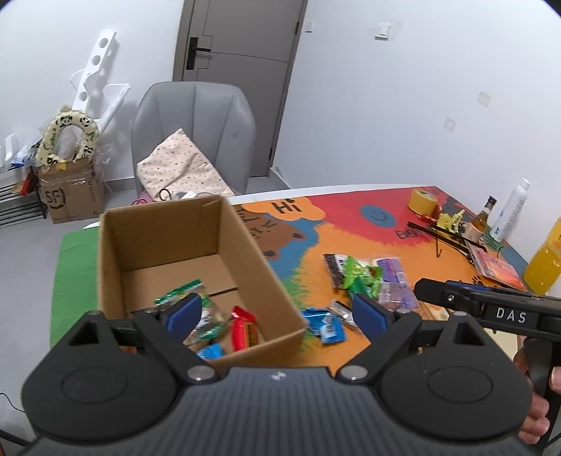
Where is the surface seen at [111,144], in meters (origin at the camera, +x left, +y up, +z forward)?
(1.030, 0.562, 1.318)

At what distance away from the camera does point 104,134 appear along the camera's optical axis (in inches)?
54.94

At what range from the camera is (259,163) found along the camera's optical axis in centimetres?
218.2

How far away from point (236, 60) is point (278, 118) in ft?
2.006

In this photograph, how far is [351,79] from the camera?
1.256 m

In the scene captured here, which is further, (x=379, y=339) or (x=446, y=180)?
(x=446, y=180)

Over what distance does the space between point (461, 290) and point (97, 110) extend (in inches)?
75.45

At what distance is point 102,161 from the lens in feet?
4.266

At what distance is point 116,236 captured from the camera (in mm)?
275

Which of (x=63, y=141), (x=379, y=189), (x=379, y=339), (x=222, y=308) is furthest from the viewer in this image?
(x=63, y=141)

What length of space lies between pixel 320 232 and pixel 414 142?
33.93 inches

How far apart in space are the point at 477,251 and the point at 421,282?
498 mm

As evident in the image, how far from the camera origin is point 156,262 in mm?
326

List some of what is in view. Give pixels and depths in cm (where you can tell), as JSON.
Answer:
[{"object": "brown bottle", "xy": [480, 219], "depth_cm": 54.1}, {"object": "tape roll", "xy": [423, 202], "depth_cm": 62.0}, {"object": "red packet", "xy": [244, 332], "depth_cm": 25.4}, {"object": "open cardboard box", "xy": [274, 281], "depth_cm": 23.0}, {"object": "clear wrapper", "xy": [342, 312]}, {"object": "green-and-white packet", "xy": [179, 293]}]

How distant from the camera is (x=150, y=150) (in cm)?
83.2

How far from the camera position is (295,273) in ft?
1.260

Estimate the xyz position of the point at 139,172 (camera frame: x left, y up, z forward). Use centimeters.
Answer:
(47.5, 21.5, 79.2)

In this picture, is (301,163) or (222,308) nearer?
(222,308)
